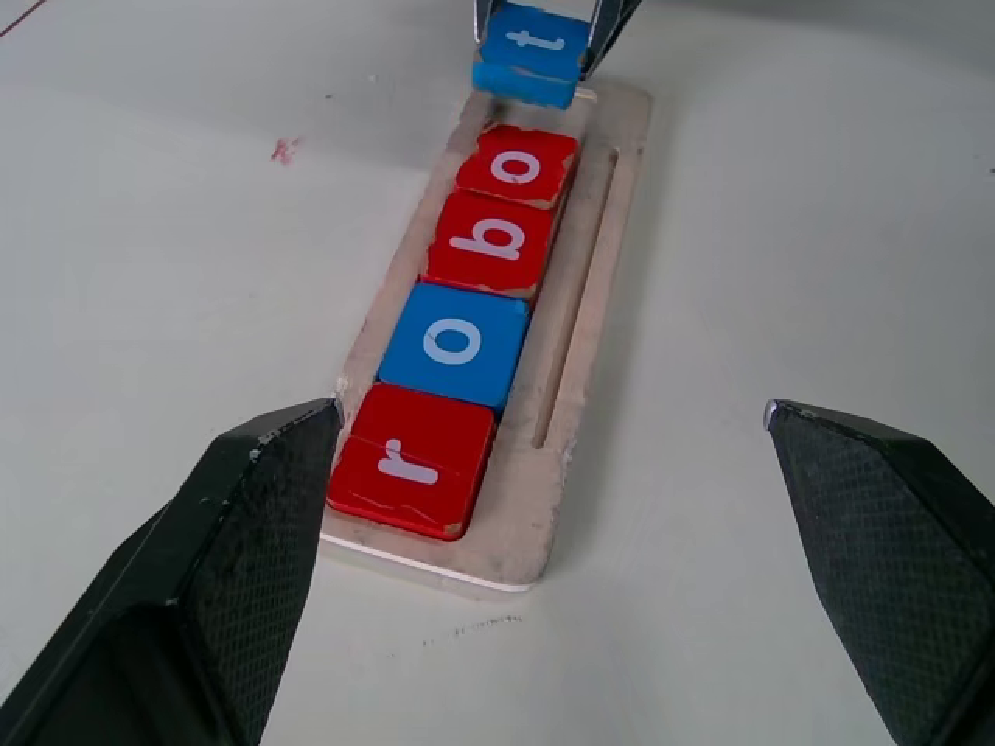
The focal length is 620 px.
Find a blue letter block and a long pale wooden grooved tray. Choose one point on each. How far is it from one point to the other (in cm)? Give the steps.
Blue letter block: pixel (454, 348), depth ≈ 15.1 cm
Long pale wooden grooved tray: pixel (502, 555), depth ≈ 13.3 cm
Offset in the image plane ≈ 4.7 cm
Depth offset = 15.1 - 13.3 = 1.8 cm
Distance = √(offset in the image plane² + depth offset²) = √(4.7² + 1.8²) = 5.0 cm
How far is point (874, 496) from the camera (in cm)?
7.4
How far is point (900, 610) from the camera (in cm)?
7.0
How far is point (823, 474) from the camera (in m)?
0.085
